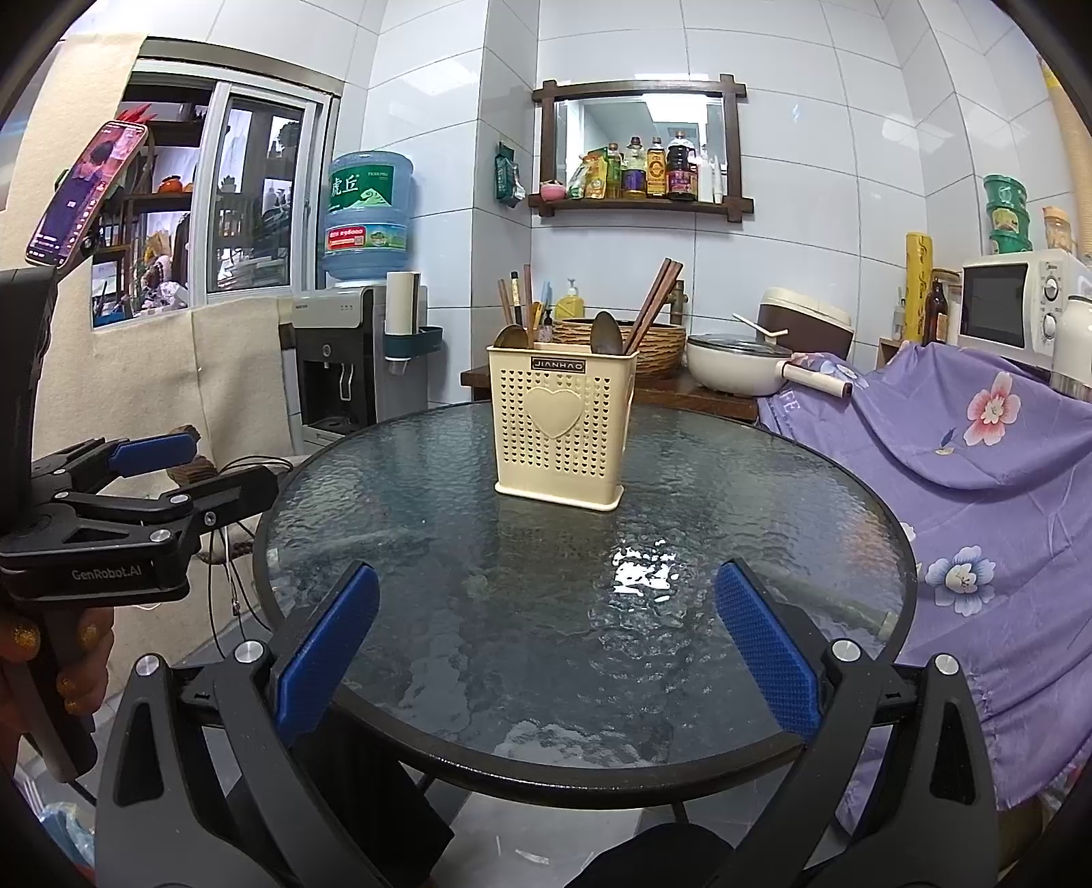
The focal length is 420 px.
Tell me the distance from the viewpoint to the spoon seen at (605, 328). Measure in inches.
15.8 inches
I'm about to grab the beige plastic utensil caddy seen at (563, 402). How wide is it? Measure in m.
0.134 meters
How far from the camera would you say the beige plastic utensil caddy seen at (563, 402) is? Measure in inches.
15.6 inches
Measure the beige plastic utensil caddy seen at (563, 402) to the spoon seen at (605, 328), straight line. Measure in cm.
8.5 centimeters
